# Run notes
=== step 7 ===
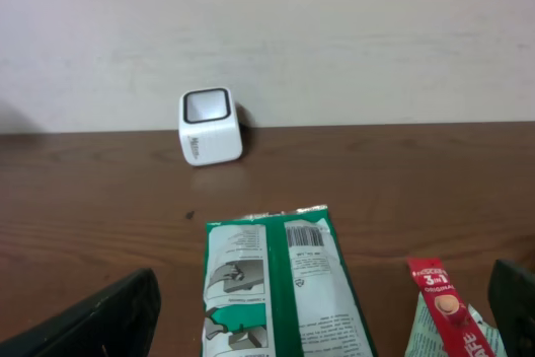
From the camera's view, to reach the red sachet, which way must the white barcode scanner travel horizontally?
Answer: right
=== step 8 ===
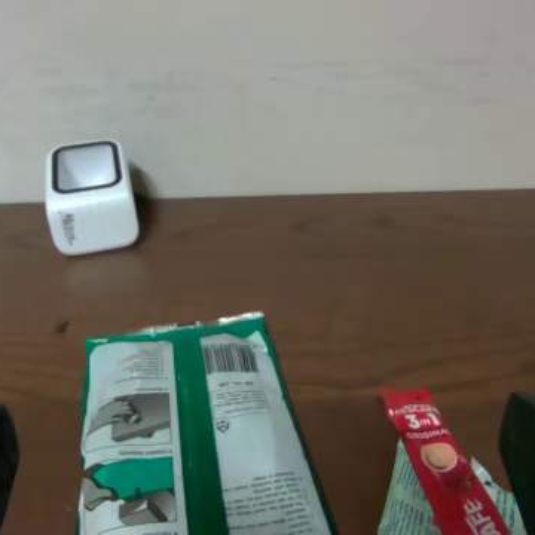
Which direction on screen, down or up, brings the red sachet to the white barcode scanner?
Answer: up
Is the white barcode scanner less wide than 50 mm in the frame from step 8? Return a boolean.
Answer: false
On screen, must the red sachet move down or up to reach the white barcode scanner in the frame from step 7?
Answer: up
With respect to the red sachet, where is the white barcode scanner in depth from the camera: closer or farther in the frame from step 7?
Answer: farther
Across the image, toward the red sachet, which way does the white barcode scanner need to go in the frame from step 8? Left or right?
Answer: right
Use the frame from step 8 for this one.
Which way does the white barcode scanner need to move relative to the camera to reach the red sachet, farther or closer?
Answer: closer
